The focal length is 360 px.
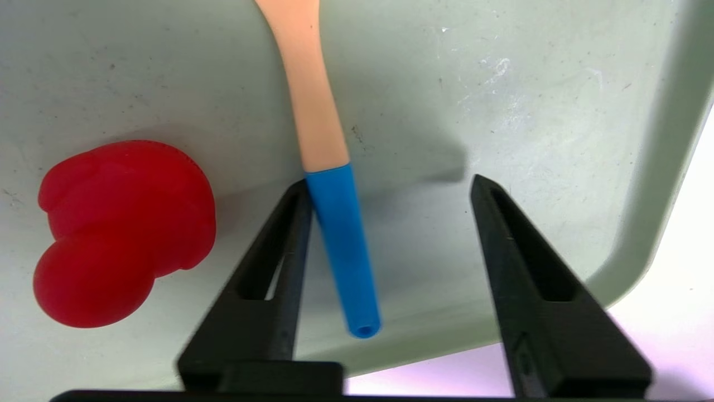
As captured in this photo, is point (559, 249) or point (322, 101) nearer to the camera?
point (322, 101)

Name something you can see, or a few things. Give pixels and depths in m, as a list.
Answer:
- pale wooden spoon (341, 245): 0.120 m

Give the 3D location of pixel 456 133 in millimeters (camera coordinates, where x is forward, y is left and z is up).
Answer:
(120, -32, 23)

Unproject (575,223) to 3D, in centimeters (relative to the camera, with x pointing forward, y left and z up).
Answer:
(15.0, -9.0, -0.8)

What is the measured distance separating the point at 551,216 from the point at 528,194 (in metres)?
0.018

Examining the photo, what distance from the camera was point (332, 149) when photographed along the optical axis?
0.105m

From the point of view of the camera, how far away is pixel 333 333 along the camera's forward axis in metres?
0.172

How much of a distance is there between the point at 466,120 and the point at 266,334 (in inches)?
3.44

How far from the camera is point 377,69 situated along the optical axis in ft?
0.343

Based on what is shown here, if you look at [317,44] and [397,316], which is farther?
[397,316]

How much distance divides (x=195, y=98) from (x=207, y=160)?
20 millimetres

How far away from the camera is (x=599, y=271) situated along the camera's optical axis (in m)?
0.168

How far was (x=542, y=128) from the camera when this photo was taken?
12.2 centimetres

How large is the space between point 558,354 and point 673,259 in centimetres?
15.7

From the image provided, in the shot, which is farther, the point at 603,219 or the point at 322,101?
the point at 603,219

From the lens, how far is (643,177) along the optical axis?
138 millimetres

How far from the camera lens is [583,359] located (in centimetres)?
6.7

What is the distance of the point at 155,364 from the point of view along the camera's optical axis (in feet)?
0.557
